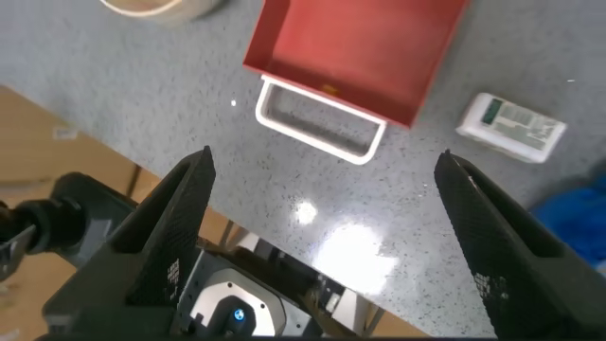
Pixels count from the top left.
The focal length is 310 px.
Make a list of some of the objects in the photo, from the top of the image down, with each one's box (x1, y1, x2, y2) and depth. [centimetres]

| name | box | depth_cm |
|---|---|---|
| white rectangular box | [456, 93, 566, 163] | 28.7 |
| blue cloth | [532, 175, 606, 267] | 27.3 |

